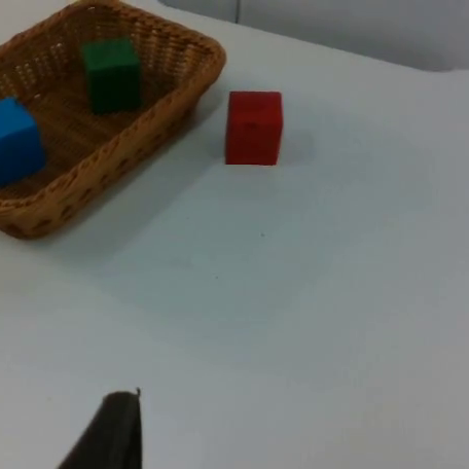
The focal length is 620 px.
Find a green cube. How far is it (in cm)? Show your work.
Location: (112, 64)
Endpoints: (107, 39), (119, 110)
Span in pixels = √((119 - 107)² + (110 - 39)²) = 72 px
Actual span ≈ 6.8 cm
Distance from the camera = focal length · actual span / span in pixels = 620 · 6.8 / 72 = 58.6 cm
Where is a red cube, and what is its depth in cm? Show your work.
Location: (254, 129)
Endpoints: (253, 163), (255, 91)
Span in pixels = √((255 - 253)² + (163 - 91)²) = 72 px
Actual span ≈ 6.6 cm
Distance from the camera = focal length · actual span / span in pixels = 620 · 6.6 / 72 = 56.8 cm
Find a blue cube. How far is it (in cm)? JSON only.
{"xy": [2, 131], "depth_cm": 53.7}
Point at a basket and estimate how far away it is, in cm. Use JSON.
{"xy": [50, 87], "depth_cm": 66.1}
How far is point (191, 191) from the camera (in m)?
0.574
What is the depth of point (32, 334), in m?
0.474
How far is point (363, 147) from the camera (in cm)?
61.0
